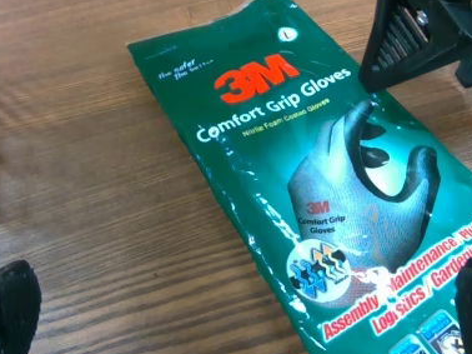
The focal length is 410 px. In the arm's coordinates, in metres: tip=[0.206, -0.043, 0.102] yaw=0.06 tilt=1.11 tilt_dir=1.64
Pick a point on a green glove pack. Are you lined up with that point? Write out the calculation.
Green glove pack: pixel (363, 214)
Where the gripper would land, going straight down: below the picture
Error right in the picture ≈ 0.058 m
Error up in the picture ≈ 0.069 m
Picture right, in the arm's axes = (cos(yaw), sin(yaw)) = (cos(0.06), sin(0.06)) = (0.998, 0.060)
Picture up, in the arm's axes = (-sin(yaw), cos(yaw)) = (-0.060, 0.998)
Move = error right × picture right + error up × picture up = 0.058 × (0.998, 0.060) + 0.069 × (-0.060, 0.998) = (0.054, 0.072) m
Target = tip + move = (0.206, -0.043) + (0.054, 0.072) = (0.260, 0.029) m
Length of the move = √(0.054² + 0.072²) = 0.090 m
Lined up (within 0.02 m)? 0.090 ≥ 0.02, so no
